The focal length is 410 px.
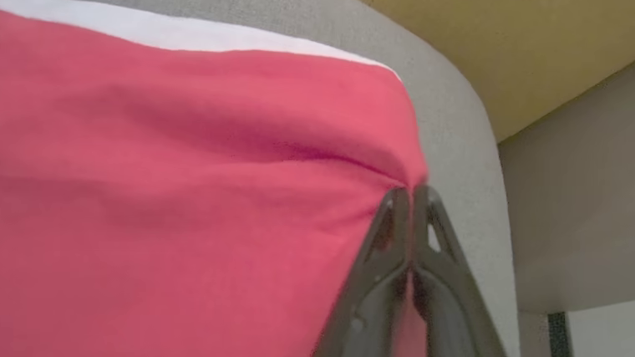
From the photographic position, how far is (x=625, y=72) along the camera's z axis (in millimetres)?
399

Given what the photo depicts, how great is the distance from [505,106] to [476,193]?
0.209 m

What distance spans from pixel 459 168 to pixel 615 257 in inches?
10.25

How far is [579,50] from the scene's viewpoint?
360 mm

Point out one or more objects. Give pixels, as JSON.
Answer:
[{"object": "folded red garment", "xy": [121, 208]}]

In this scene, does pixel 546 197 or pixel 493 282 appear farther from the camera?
pixel 546 197

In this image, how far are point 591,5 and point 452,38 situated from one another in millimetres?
126

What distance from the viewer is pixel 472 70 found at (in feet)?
1.339

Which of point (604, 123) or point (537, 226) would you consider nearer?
point (604, 123)

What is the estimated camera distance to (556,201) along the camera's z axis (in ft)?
1.488

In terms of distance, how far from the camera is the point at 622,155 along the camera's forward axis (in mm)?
383

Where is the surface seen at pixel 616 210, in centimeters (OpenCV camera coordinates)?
(30.7, 3.4, 37.5)

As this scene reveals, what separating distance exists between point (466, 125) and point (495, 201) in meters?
0.071

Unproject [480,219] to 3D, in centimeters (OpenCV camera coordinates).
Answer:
(11.7, 3.0, 28.2)

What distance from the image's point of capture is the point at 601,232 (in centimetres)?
38.7

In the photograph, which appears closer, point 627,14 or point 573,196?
point 627,14

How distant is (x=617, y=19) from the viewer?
322 millimetres

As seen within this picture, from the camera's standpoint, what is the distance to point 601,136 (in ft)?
1.353
